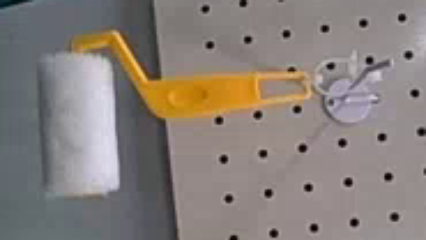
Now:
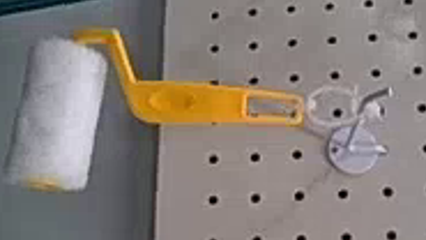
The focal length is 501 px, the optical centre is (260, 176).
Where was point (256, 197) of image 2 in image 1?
[264, 152]
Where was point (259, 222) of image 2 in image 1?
[268, 176]
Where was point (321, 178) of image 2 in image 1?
[321, 130]
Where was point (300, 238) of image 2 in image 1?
[307, 187]
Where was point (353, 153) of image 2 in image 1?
[348, 104]
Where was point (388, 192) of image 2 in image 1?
[382, 137]
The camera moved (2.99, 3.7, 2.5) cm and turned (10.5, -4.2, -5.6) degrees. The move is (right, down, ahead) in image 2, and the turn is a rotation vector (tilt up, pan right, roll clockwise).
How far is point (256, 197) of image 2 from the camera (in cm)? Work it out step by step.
Match in image 1: (264, 152)
Lens distortion: small
With the camera's turn undone = (264, 152) rotated by (-10.5, 4.2, 5.6) degrees = (299, 247)
Shift in y = 247 − 197 = 50 px
Pixels from centre = 247 − 176 = 71 px
Depth = (focal length × move down − pixels from centre × move ahead) ÷ shift = (501 × 3.7 − 71 × 2.5) ÷ 50 = (1853.7 − 177.5) ÷ 50 = 1676.2 ÷ 50 = 33.5 cm
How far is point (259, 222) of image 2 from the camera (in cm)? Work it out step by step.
Match in image 1: (268, 176)
Lens distortion: small
With the camera's turn undone = (268, 176) rotated by (-10.5, 4.2, 5.6) degrees = (301, 272)
Shift in y = 272 − 222 = 50 px
Pixels from centre = 272 − 176 = 96 px
Depth = (focal length × move down − pixels from centre × move ahead) ÷ shift = (501 × 3.7 − 96 × 2.5) ÷ 50 = (1853.7 − 240) ÷ 50 = 1613.7 ÷ 50 = 32.3 cm
